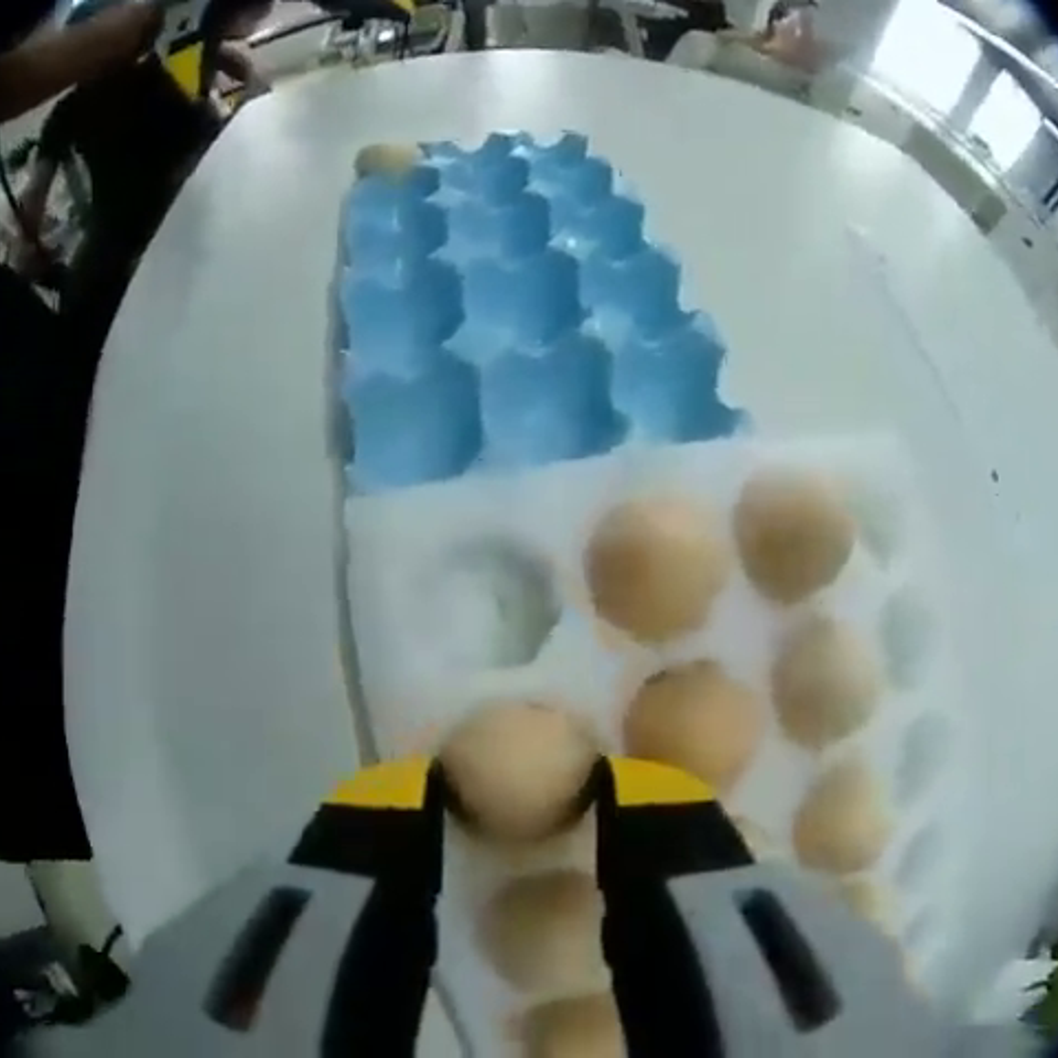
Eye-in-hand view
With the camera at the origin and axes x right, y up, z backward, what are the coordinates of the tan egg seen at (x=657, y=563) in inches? 1.5, -0.2, -4.9
